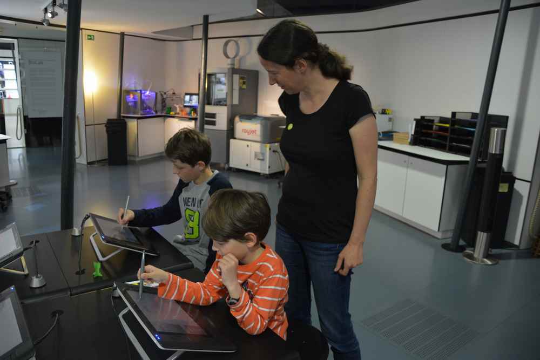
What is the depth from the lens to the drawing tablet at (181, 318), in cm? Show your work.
Opposite edges: (115, 285), (235, 350)
Real size across the view: about 37.2 cm
Size in the image = sqrt((235 - 115)^2 + (350 - 285)^2) = 136 px
Focal length: about 390 px
Depth = focal length * real size / size in the image = 390 * 37.2 / 136 = 106.7 cm
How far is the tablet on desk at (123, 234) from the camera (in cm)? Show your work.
Opposite edges: (87, 214), (158, 255)
Real size across the view: about 35.8 cm
Size in the image = sqrt((158 - 87)^2 + (255 - 214)^2) = 82 px
Depth = focal length * real size / size in the image = 390 * 35.8 / 82 = 170.3 cm
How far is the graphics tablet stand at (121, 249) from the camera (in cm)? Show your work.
Opposite edges: (94, 232), (157, 255)
Real size across the view: about 28.3 cm
Size in the image = sqrt((157 - 94)^2 + (255 - 232)^2) = 67 px
Depth = focal length * real size / size in the image = 390 * 28.3 / 67 = 164.7 cm
